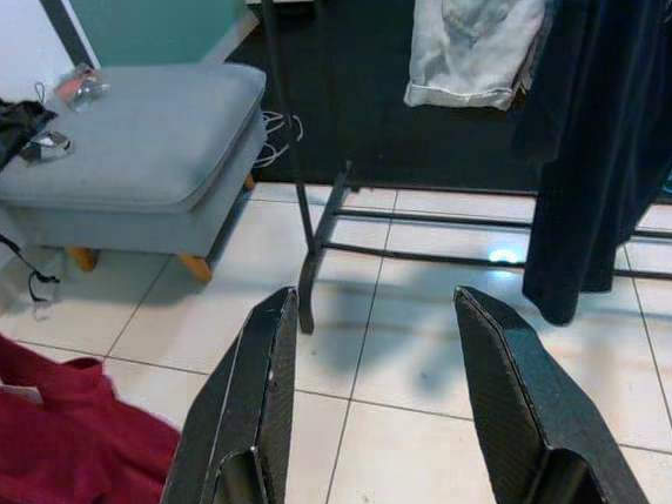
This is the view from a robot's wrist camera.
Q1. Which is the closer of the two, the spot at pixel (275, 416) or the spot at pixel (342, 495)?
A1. It's the spot at pixel (275, 416).

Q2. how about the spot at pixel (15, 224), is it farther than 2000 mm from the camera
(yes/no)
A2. no

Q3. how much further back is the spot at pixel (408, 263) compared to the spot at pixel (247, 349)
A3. Depth difference is 1030 mm.

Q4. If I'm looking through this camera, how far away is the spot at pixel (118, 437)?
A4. The camera is 319 mm from the spot at pixel (118, 437).

